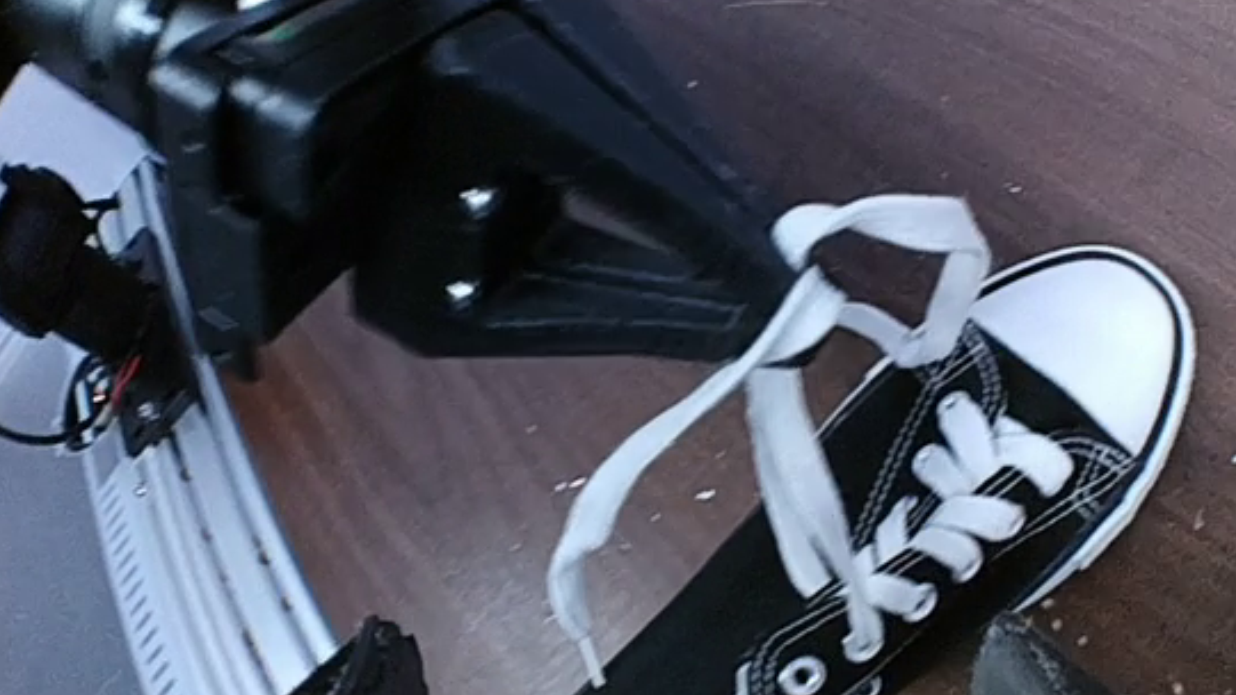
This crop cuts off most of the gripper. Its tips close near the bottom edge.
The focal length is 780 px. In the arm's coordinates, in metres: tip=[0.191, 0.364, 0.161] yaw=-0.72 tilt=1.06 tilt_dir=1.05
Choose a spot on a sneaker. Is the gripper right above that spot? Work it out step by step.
Sneaker: at (985, 462)
Spot straight below the gripper: (823, 688)
Error right in the picture ~ 0.045 m
Error up in the picture ~ 0.053 m
Picture right, in the arm's axes = (cos(yaw), sin(yaw)) = (cos(-0.72), sin(-0.72)) = (0.752, -0.659)
Picture up, in the arm's axes = (-sin(yaw), cos(yaw)) = (0.659, 0.752)
Move = error right * picture right + error up * picture up = 0.045 * (0.752, -0.659) + 0.053 * (0.659, 0.752) = (0.069, 0.010) m
Target = tip + move = (0.191, 0.364) + (0.069, 0.010) = (0.260, 0.374) m
Length of the move = sqrt(0.069**2 + 0.010**2) = 0.070 m
Lined up (within 0.02 m)? 0.070 >= 0.02, so no
